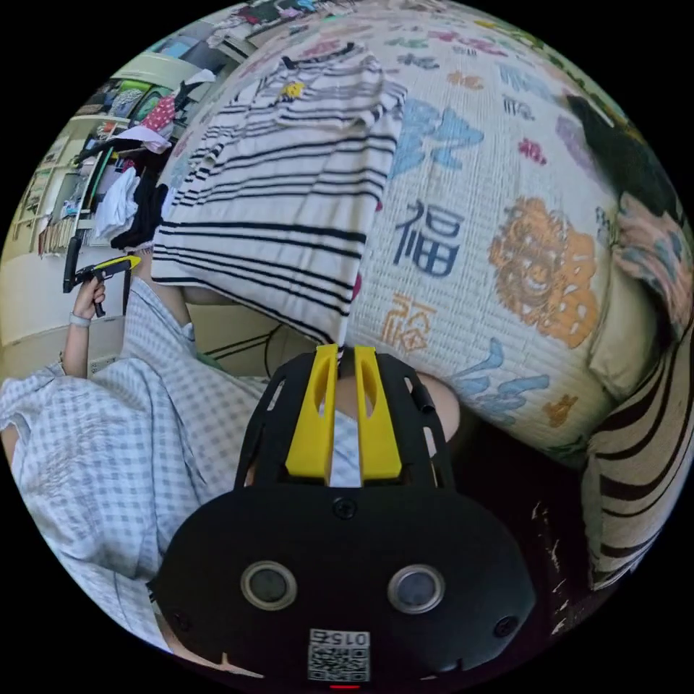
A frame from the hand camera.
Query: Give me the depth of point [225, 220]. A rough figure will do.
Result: approx. 30 cm
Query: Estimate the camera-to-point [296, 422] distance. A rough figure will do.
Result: approx. 7 cm
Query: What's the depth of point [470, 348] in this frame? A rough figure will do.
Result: approx. 22 cm
